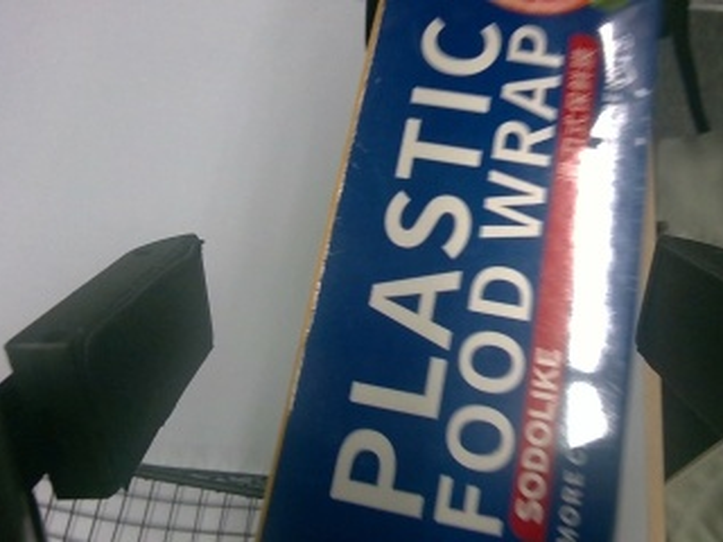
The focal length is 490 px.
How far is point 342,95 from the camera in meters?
0.321

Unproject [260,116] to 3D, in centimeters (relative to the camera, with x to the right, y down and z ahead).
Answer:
(-6.5, -10.1, 32.4)

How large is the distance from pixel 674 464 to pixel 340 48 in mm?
326

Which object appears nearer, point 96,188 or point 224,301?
point 224,301

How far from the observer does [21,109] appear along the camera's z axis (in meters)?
0.348

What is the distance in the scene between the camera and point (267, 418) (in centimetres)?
25.9

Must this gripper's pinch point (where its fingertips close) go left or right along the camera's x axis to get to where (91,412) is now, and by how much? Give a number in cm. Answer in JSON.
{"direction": "left", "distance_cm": 5.1}

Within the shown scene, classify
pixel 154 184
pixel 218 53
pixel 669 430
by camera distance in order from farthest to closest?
pixel 218 53
pixel 154 184
pixel 669 430

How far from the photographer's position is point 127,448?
71 mm

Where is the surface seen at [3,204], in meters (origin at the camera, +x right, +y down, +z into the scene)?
(-0.227, -0.042, 0.324)

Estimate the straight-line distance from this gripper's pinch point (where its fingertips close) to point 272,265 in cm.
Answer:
19.0

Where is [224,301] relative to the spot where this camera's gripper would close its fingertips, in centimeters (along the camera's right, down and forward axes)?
(-9.4, 1.5, 17.3)

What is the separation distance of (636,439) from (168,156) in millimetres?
317

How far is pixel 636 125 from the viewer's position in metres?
0.080

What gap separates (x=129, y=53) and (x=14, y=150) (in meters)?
0.101

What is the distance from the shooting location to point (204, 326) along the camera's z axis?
3.64 inches

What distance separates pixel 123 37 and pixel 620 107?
0.378 meters

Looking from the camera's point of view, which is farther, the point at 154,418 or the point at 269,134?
the point at 269,134

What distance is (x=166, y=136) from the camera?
1.072 ft

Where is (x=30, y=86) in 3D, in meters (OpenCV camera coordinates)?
(-0.230, -0.128, 0.353)

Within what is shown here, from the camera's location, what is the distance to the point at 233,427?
0.260m

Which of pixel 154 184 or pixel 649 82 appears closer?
pixel 649 82

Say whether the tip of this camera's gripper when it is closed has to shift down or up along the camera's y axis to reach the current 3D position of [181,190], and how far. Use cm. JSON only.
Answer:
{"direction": "up", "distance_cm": 5.2}

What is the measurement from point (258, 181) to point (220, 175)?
26mm

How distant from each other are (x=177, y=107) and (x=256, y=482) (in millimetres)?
242

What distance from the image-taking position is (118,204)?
31.4 centimetres

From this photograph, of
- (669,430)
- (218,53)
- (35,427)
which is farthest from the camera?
(218,53)
